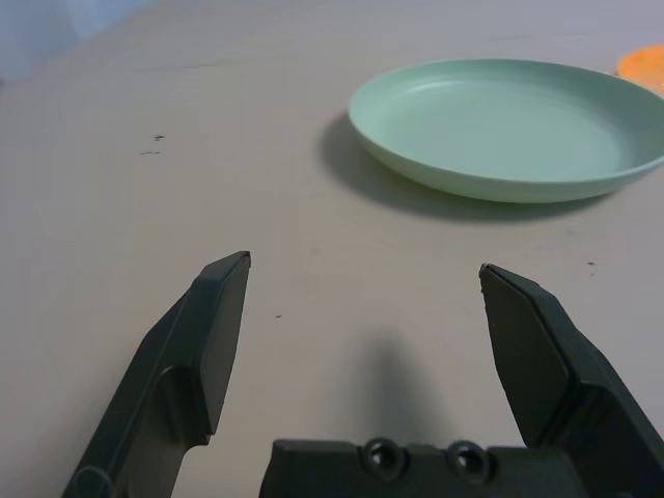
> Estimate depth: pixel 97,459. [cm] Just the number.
6.2
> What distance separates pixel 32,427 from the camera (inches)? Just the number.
6.0
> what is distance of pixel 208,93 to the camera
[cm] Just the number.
36.1
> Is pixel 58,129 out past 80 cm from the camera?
No
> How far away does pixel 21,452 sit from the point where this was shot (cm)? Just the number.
14.7
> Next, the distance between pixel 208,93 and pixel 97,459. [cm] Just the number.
35.3
